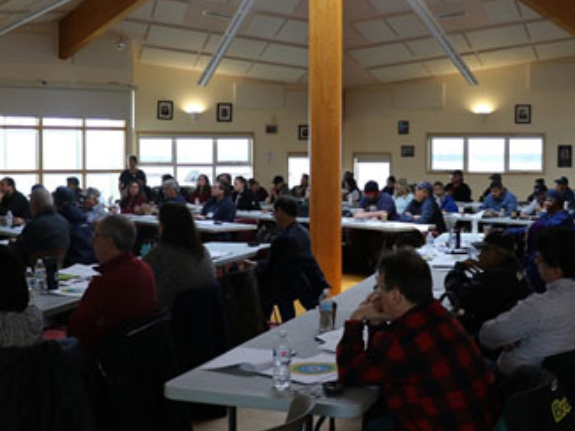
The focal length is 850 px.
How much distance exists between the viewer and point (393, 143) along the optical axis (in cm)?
1776

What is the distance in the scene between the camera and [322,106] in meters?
7.98

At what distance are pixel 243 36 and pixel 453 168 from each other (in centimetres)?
524

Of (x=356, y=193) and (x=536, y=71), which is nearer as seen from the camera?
(x=356, y=193)

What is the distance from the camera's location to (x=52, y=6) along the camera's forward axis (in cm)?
1094

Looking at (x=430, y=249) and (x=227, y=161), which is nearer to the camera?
(x=430, y=249)

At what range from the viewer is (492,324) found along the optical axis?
343 cm

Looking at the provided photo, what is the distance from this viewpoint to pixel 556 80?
52.1 feet

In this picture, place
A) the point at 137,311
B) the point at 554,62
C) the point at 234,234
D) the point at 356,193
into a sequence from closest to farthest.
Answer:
1. the point at 137,311
2. the point at 234,234
3. the point at 356,193
4. the point at 554,62

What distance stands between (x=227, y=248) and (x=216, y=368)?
14.3 ft

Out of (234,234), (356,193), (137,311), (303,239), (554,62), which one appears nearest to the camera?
(137,311)

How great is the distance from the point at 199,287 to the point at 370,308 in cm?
151

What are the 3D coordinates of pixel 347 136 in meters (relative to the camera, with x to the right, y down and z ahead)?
(1.30, -1.70, 18.35)

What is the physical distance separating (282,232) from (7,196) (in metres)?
5.40

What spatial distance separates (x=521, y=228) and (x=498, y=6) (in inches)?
144

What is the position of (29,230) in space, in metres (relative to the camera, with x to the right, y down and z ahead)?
(-1.88, 0.11, 6.33)

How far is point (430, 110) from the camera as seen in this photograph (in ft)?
56.8

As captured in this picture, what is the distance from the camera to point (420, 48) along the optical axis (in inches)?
596

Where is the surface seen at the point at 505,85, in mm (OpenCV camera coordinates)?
(4271, -2552, 16499)

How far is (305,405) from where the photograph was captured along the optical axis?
2.68 m

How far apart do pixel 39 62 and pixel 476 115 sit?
329 inches

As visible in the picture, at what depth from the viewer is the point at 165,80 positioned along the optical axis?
56.8 feet

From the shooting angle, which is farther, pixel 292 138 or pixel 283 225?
pixel 292 138
